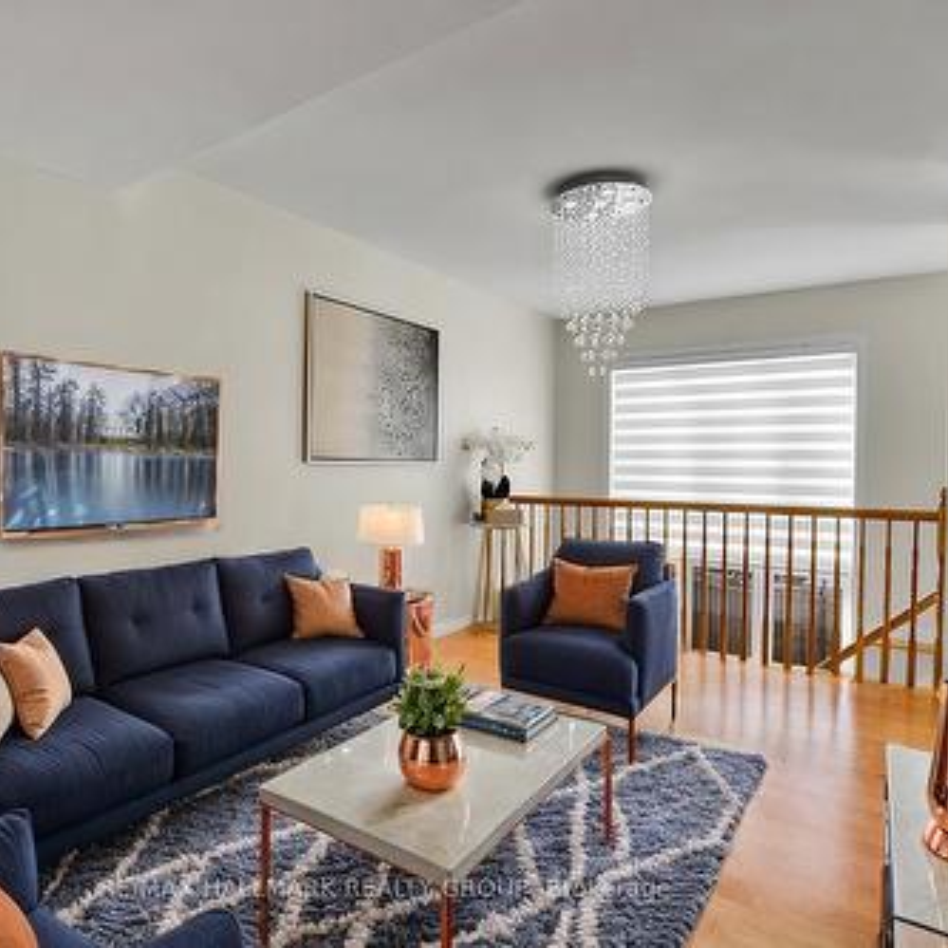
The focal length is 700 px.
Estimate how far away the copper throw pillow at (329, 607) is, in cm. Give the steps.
Endpoints: (292, 635), (363, 635)
Physical size ≈ 33.7 cm
Size in pixels = 363 - 292 = 71 px
Distance = focal length · physical size / size in pixels = 700 · 33.7 / 71 = 332.3 cm
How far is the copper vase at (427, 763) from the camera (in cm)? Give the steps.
Endpoints: (398, 762), (463, 762)
Physical size ≈ 17.4 cm
Size in pixels = 463 - 398 = 65 px
Distance = focal length · physical size / size in pixels = 700 · 17.4 / 65 = 187.4 cm
